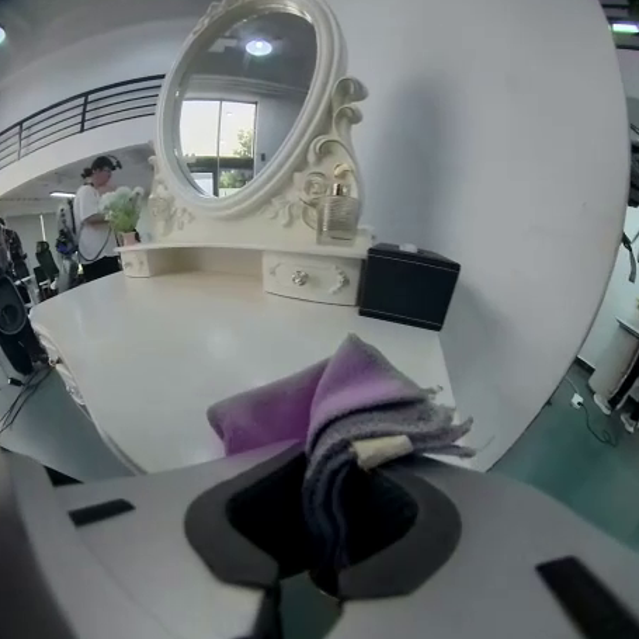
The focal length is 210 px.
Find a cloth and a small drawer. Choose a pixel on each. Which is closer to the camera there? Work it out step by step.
Cloth: pixel (353, 398), depth ≈ 9.1 cm
Small drawer: pixel (329, 280), depth ≈ 32.0 cm
Depths: 9.1 < 32.0
Answer: cloth
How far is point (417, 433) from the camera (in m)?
0.075
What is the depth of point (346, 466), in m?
0.076
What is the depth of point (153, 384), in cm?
16.5
